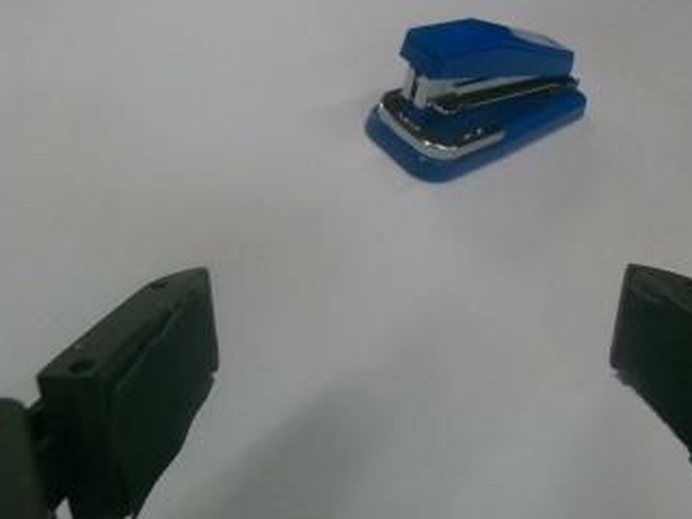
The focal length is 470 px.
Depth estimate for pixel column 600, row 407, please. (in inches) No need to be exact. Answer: Roughly 6in.
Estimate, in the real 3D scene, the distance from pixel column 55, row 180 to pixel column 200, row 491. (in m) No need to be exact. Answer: Roughly 0.14m.
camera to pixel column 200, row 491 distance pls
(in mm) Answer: Roughly 128mm.
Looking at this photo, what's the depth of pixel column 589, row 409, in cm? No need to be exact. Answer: Roughly 15cm.
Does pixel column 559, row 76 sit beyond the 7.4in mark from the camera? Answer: Yes.
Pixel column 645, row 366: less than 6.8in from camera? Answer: Yes.
